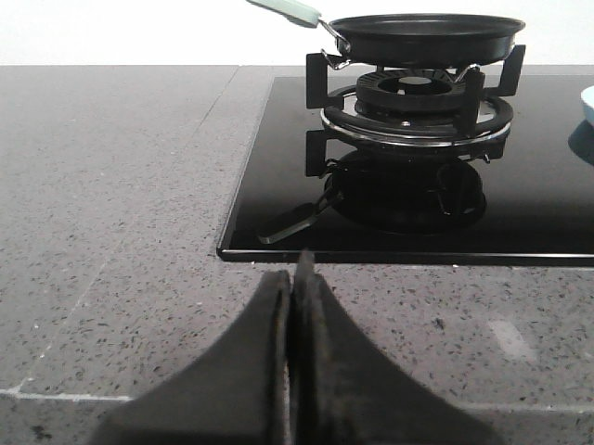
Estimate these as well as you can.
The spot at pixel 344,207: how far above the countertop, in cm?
Its height is 0.0 cm.
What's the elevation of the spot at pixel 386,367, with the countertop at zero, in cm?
Its height is 8.4 cm.
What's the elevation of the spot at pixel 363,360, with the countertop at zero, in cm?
It's 8.4 cm up.
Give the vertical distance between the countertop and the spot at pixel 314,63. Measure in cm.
It's 6.0 cm up.
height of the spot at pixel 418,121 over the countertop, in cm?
Its height is 1.8 cm.
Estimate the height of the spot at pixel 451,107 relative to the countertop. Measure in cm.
Its height is 2.9 cm.
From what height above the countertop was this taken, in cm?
It's 14.4 cm up.
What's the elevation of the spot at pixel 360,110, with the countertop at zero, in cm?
Its height is 1.8 cm.
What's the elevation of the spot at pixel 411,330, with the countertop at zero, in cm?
Its height is 0.0 cm.
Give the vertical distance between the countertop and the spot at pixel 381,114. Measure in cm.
Its height is 2.0 cm.
